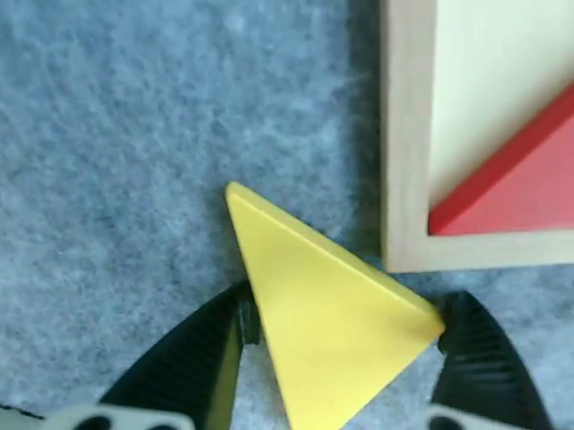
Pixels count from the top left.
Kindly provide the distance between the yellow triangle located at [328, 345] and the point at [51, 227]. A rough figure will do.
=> 3 inches
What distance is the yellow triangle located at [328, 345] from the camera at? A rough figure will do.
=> 4 inches
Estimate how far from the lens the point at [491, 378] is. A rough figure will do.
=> 3 inches
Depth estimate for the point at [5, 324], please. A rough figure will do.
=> 5 inches
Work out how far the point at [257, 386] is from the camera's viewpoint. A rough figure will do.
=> 5 inches
